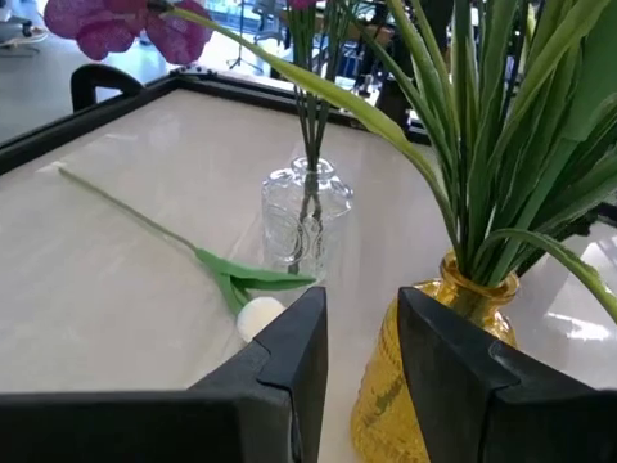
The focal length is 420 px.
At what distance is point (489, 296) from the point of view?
17.1 cm

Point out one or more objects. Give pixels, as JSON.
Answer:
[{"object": "clear vase", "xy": [306, 221]}]

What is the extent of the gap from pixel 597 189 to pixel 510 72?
5.0 cm

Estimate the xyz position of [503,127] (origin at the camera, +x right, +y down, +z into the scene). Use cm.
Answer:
(6.5, -3.5, 13.6)

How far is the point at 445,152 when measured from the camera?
15.3 cm

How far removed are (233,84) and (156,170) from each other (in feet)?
1.05

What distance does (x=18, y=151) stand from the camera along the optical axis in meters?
0.43

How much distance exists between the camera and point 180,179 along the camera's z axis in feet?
1.52

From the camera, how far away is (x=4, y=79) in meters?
2.77

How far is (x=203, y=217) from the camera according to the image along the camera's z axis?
0.41m

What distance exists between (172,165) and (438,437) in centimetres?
46.3

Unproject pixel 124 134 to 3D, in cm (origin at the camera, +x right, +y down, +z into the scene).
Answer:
(-23.1, -12.2, 53.1)

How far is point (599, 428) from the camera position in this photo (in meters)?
0.04

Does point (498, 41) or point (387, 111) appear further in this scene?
point (387, 111)

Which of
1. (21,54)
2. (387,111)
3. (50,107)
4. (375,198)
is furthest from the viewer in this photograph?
(21,54)

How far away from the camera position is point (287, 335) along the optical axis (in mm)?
77

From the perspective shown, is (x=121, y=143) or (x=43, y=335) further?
(x=121, y=143)

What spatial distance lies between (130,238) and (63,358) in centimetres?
12.7
